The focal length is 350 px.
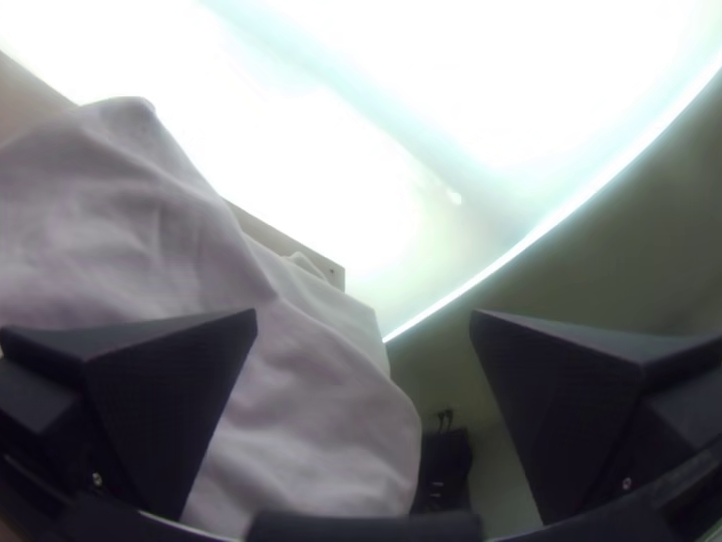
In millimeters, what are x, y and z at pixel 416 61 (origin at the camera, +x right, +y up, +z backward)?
(81, 301, -428)

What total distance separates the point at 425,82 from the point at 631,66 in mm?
360

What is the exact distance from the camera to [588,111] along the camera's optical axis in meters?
0.426

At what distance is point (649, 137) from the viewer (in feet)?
1.390

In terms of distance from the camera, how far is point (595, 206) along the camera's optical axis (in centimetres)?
53.2

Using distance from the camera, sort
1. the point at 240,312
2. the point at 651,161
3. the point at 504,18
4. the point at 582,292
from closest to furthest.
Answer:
the point at 240,312, the point at 504,18, the point at 651,161, the point at 582,292

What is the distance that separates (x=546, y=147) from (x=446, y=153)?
17.3 centimetres

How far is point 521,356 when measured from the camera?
7.8 centimetres

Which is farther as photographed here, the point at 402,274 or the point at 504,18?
the point at 402,274

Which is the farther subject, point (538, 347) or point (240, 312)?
point (240, 312)

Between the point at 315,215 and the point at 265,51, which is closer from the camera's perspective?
the point at 265,51

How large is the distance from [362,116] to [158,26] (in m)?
0.366

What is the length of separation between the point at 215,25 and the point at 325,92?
0.682 ft

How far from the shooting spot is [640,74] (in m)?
0.354

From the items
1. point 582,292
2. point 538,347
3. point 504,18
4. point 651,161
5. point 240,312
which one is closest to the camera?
point 538,347

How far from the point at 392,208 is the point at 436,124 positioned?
17.1 cm

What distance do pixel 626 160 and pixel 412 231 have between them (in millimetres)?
438

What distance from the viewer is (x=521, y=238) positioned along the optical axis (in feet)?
2.002

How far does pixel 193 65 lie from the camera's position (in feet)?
1.352

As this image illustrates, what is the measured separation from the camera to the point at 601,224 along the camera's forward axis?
55.3 centimetres

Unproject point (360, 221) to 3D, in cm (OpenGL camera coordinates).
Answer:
(-0.1, 9.1, -62.7)

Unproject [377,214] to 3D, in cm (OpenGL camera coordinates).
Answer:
(3.0, 10.2, -61.6)

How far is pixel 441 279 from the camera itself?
70.3 cm
